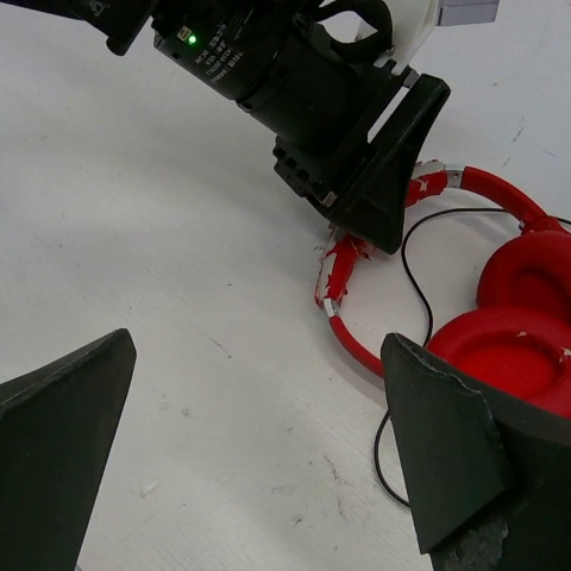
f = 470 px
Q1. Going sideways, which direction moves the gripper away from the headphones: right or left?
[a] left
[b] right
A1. [a] left

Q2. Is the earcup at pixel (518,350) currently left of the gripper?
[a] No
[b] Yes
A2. [a] No

